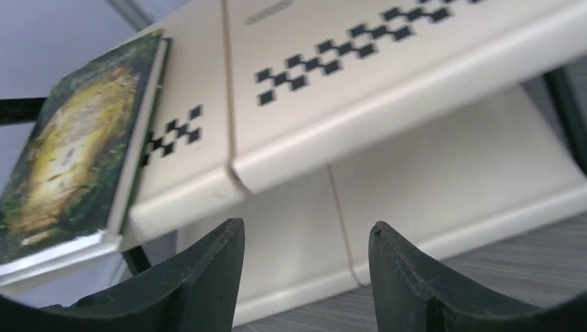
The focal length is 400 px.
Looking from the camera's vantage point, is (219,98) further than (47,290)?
No

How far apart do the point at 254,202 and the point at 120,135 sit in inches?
9.36

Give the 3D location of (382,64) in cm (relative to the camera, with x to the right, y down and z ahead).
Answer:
(5.4, -6.1, 24.0)

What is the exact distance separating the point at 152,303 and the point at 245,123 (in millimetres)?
207

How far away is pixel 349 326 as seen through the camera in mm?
396

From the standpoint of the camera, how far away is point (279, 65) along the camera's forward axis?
290mm

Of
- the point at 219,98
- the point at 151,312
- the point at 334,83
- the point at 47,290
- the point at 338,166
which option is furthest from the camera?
the point at 47,290

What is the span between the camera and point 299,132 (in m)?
0.240

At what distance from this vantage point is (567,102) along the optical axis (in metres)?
0.327

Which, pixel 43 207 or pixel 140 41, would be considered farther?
pixel 140 41

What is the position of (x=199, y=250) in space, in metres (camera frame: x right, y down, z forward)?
(-0.025, 0.023, 0.110)

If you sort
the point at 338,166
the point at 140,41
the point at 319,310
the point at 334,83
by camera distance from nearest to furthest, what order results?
the point at 334,83 → the point at 140,41 → the point at 319,310 → the point at 338,166

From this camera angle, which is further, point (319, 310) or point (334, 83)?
point (319, 310)

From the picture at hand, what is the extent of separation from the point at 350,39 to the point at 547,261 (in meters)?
0.264

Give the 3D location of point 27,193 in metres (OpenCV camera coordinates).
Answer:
(-0.211, 0.022, 0.325)

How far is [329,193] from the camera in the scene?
1.528ft

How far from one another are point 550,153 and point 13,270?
1.475ft

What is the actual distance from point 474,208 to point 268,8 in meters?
0.259

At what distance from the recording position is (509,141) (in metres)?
0.391

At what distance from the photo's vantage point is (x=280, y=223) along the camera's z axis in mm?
478

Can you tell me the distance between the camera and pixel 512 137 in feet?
1.285

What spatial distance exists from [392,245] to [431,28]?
0.173 metres

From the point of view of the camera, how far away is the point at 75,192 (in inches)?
11.46
